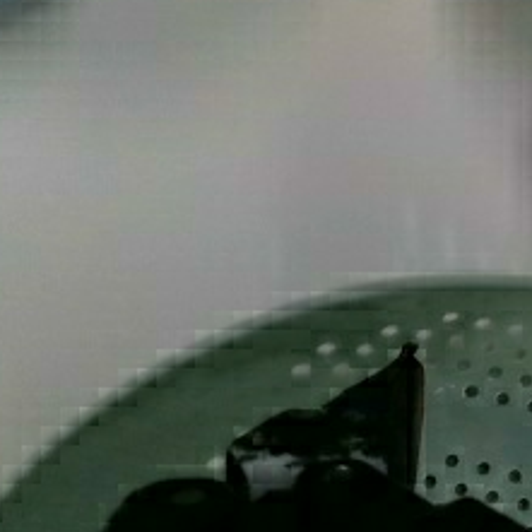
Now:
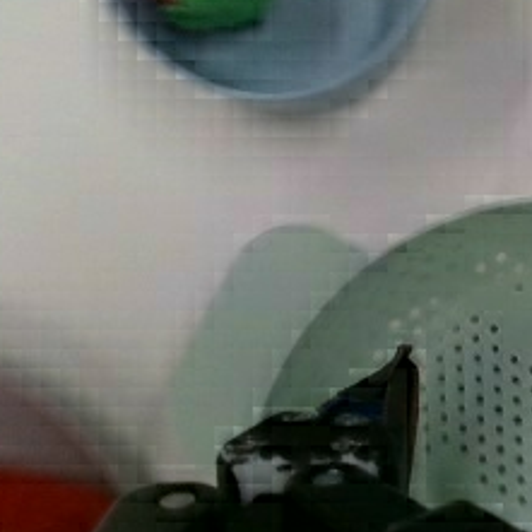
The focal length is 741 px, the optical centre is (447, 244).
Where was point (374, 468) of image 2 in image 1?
on the gripper
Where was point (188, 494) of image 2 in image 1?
on the gripper
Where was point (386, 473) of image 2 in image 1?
on the gripper
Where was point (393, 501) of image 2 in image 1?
on the gripper
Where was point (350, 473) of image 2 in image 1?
on the gripper
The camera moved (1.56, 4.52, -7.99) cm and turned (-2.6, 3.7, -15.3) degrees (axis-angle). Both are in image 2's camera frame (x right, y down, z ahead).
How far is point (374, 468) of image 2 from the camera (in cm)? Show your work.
Same point in image 1: it moves with the camera, so can't triangulate
Depth by eye ≈ 10.7 cm
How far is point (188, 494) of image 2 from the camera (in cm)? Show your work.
Same point in image 1: it moves with the camera, so can't triangulate
Depth by eye ≈ 9.4 cm
